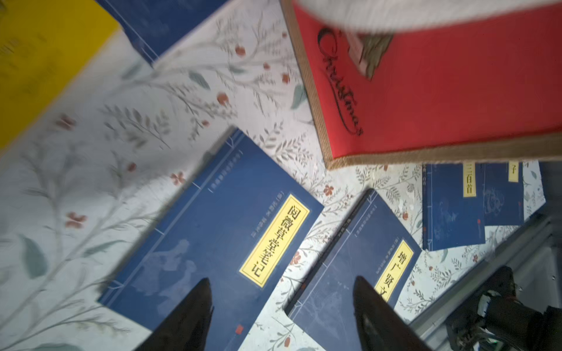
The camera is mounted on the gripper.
The side offset from the fingertips to the yellow book at column 53, row 33 works out to 17 cm left.
The straight-line distance between the gripper tips and the yellow label at column 264, row 257 is 12 cm.
To reach the blue book at column 229, row 235, the hand has to go left.
The TCP, moving up or down in the tool frame to center on the yellow book at column 53, row 33, needs to go 11 cm up.
